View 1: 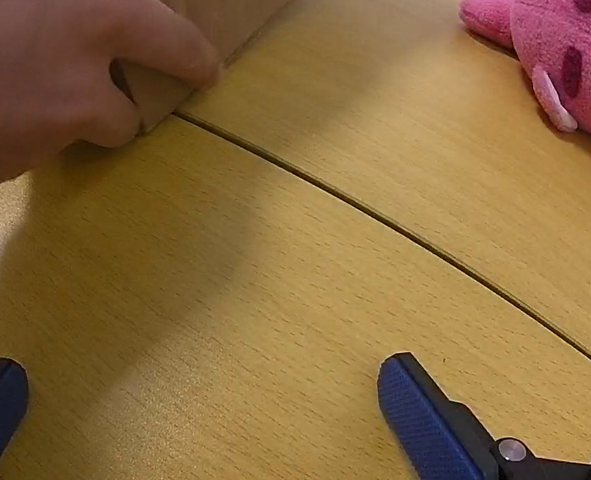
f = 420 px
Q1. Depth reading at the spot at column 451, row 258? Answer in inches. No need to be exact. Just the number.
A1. 6

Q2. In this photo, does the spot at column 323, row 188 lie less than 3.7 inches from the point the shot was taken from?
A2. no

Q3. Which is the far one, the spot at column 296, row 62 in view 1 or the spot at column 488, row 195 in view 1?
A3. spot at column 296, row 62 in view 1

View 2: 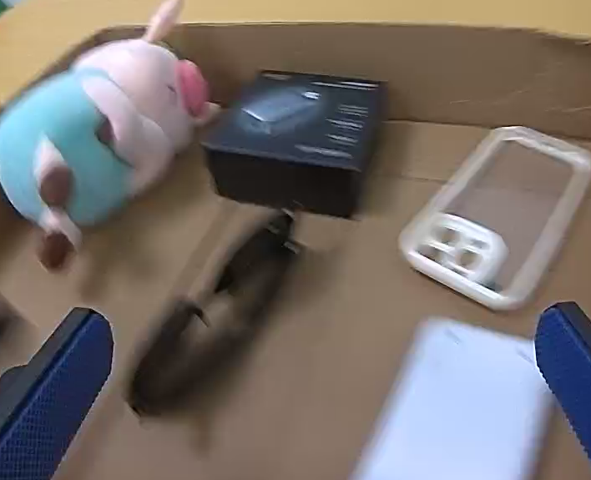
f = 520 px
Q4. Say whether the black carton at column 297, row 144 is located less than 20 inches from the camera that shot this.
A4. yes

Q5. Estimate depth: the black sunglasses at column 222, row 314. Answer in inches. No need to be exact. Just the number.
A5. 11

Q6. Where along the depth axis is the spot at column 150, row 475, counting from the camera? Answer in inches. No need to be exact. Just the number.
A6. 9

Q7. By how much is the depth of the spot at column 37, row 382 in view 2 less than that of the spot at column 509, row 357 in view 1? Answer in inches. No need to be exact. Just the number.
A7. 2

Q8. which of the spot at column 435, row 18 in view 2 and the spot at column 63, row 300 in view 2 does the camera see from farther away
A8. spot at column 435, row 18 in view 2

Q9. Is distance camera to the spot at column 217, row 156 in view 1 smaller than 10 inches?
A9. yes

